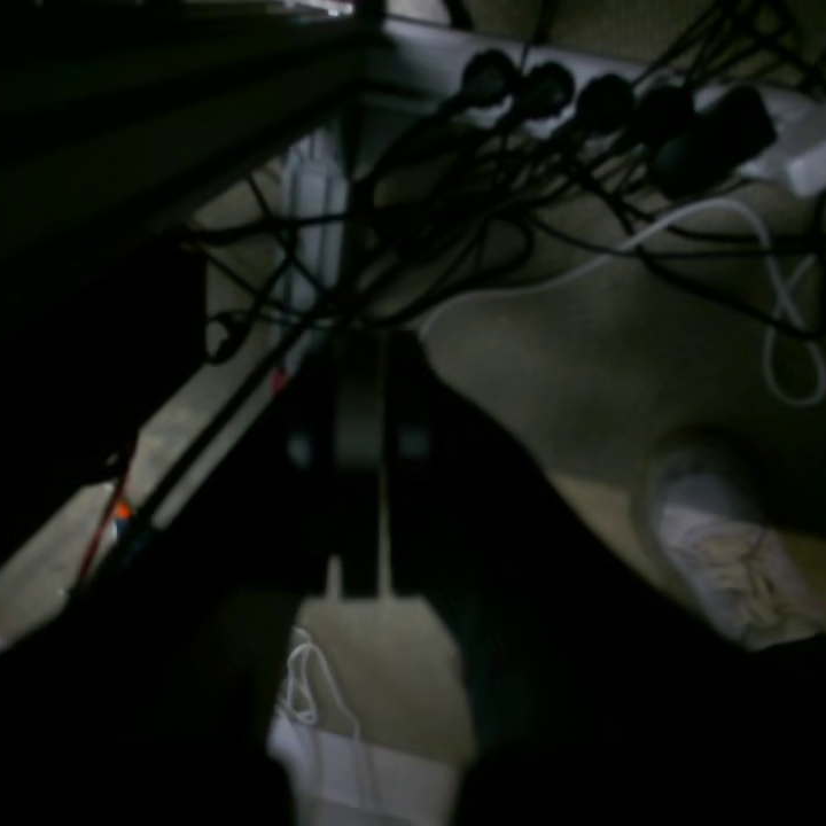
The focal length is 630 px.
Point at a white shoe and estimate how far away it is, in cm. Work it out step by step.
Position in the image: (712, 535)
Edges: (678, 575), (768, 523)
Size in pixels = √((768 − 678)² + (575 − 523)²) = 104 px
True size ≈ 10.2 cm
Depth = focal length × true size ÷ size in pixels = 630 × 10.2 ÷ 104 = 61.8 cm
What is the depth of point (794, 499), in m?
0.710
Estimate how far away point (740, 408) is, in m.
0.676
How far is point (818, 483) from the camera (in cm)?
69.5
